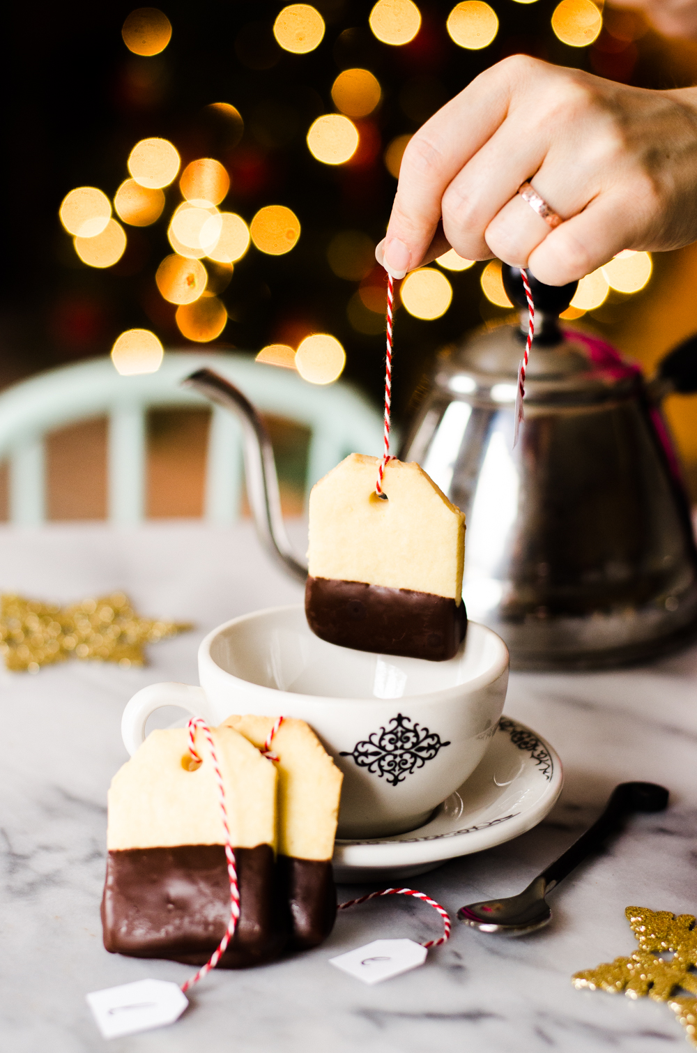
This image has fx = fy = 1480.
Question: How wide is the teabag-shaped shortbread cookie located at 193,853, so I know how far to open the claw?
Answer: 0.048 m

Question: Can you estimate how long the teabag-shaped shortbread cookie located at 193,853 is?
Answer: 0.068 m

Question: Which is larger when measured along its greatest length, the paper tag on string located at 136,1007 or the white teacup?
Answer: the white teacup

